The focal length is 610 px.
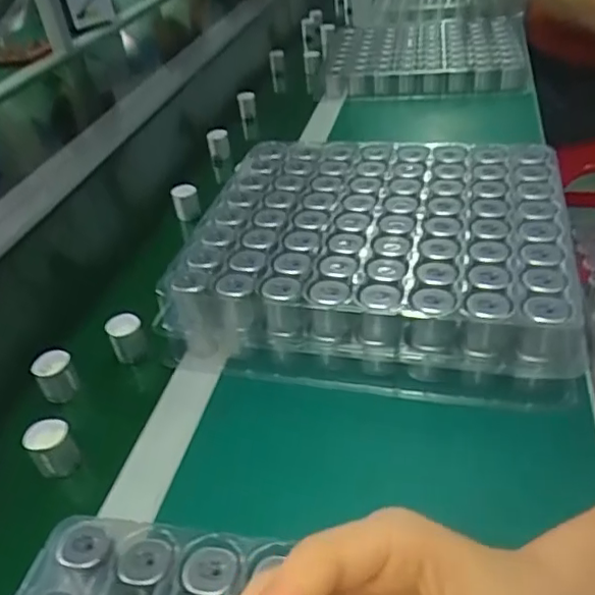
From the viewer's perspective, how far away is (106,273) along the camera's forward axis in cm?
177.1

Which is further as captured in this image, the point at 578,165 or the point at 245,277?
the point at 578,165

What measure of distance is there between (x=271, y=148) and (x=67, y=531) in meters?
0.48

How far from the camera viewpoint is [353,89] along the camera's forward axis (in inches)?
42.41

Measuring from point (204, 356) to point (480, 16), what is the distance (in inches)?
42.22

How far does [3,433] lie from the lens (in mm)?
1282

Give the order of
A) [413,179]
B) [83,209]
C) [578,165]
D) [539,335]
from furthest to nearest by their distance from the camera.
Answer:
[83,209] > [578,165] > [413,179] > [539,335]

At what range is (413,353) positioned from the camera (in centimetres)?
46.9

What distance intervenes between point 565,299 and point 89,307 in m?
1.62

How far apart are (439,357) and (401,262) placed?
89mm

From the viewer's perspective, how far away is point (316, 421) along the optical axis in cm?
51.8

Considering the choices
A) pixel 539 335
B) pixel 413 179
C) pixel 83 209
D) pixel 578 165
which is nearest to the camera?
pixel 539 335

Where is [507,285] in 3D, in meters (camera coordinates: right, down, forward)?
(0.161, -0.009, 0.465)

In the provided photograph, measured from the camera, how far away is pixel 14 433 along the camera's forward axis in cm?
128.6

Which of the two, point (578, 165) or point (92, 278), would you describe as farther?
point (92, 278)

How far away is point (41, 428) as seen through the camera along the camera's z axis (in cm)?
46.2

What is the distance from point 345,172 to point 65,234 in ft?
4.28

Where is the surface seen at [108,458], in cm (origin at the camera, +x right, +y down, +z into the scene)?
(-55.3, 47.3, 177.8)

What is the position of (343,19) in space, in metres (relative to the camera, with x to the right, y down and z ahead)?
(0.138, -0.829, 1.812)

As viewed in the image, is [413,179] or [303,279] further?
[413,179]

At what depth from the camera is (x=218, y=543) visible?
354 mm

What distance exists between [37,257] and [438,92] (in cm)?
121.7

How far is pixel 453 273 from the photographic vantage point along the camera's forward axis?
19.08 inches
